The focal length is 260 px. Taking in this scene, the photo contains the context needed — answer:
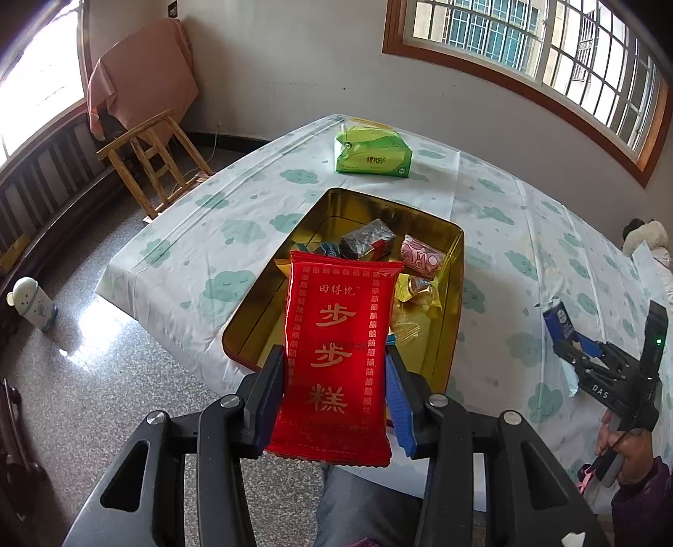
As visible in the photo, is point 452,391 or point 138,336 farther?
point 138,336

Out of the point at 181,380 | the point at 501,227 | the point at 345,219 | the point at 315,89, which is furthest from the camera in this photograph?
the point at 315,89

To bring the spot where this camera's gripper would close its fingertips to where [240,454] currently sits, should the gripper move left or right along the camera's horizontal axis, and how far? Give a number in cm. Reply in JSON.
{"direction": "left", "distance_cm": 2.7}

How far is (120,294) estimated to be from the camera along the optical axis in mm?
287

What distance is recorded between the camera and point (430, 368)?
22.6cm

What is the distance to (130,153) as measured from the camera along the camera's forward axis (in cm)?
150.7

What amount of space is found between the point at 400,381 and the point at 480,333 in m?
0.222

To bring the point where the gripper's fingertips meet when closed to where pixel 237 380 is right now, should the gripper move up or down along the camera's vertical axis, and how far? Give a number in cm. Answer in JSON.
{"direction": "down", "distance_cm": 5.2}

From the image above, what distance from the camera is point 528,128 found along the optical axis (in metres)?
0.784

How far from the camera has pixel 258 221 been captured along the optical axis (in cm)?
34.3

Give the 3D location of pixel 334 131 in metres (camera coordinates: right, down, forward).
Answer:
(-0.002, -0.388, 0.567)

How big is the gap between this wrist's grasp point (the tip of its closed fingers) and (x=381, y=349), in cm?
3.2

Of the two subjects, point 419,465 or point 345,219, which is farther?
point 345,219

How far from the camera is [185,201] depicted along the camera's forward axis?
0.374 m

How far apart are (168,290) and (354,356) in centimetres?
26.3

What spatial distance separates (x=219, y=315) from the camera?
0.253 m

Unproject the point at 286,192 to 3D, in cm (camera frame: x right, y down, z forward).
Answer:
(-7.7, -14.9, 38.8)

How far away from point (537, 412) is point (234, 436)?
0.988ft

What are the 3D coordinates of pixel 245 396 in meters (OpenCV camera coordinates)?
(-0.030, 0.036, 0.076)

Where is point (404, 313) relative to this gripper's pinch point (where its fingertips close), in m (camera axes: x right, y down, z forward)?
(0.073, -0.006, 0.136)

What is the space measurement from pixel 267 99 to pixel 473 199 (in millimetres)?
1587

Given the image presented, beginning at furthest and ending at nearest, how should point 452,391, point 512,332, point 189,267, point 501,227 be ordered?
point 501,227 → point 189,267 → point 512,332 → point 452,391

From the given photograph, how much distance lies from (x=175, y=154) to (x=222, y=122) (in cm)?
62.8

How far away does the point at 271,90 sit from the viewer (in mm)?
1282

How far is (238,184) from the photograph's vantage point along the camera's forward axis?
399 millimetres

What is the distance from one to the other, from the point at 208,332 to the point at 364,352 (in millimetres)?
196
